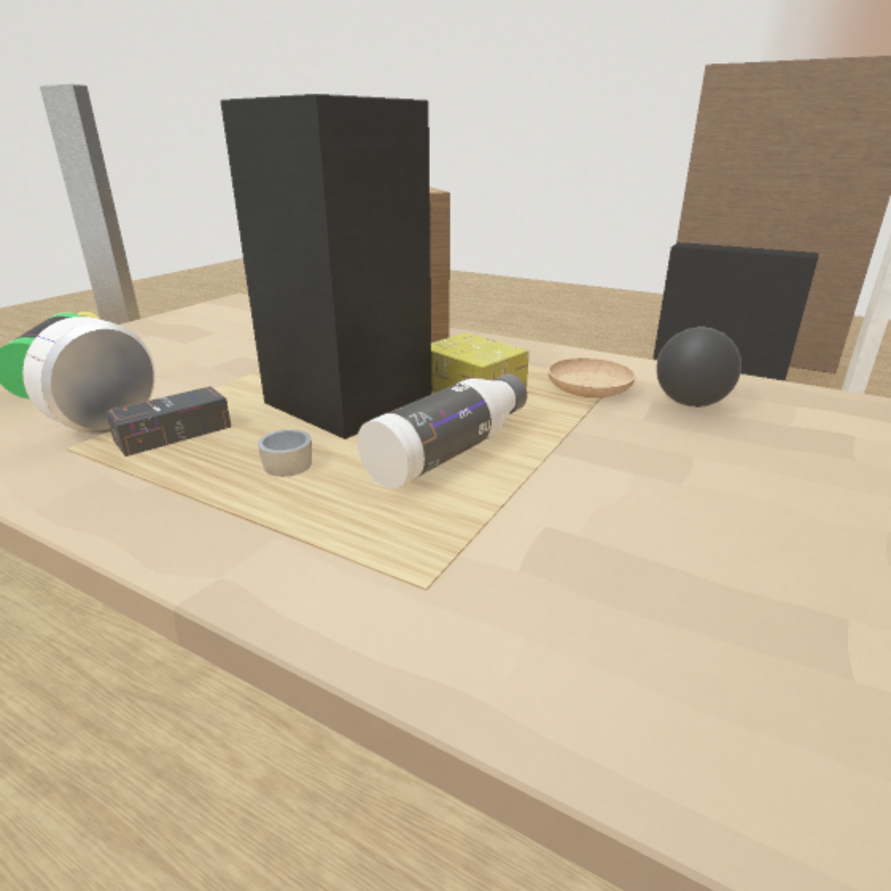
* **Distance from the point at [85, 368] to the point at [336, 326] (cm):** 19 centimetres
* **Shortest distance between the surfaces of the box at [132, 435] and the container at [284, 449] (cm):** 7 centimetres
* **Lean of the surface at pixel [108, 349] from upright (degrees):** 0°
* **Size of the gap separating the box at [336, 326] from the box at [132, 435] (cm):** 4 centimetres
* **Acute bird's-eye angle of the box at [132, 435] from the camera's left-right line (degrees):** 39°
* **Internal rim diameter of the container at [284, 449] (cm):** 3 centimetres
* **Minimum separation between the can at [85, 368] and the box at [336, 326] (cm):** 8 centimetres
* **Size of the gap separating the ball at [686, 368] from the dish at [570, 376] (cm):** 2 centimetres
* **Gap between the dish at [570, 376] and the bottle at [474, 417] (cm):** 7 centimetres
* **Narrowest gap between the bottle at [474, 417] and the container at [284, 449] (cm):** 4 centimetres
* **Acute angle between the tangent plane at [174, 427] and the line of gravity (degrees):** 0°
